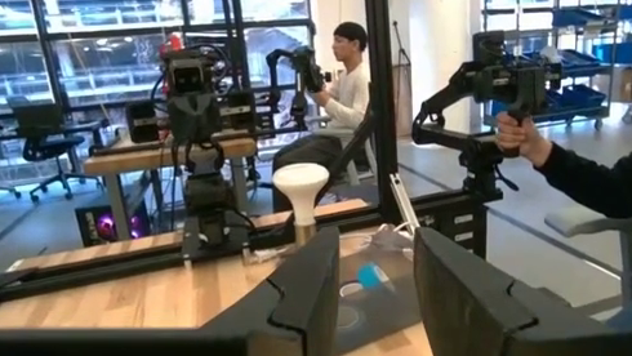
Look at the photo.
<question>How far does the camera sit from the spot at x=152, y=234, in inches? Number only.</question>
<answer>108.4</answer>
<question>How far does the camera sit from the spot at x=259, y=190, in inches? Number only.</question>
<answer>137.5</answer>
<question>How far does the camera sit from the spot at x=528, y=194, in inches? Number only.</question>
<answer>134.1</answer>
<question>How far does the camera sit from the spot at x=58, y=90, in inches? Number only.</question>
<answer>167.7</answer>
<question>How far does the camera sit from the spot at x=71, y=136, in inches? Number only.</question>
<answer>162.1</answer>
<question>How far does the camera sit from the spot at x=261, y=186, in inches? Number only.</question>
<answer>135.1</answer>
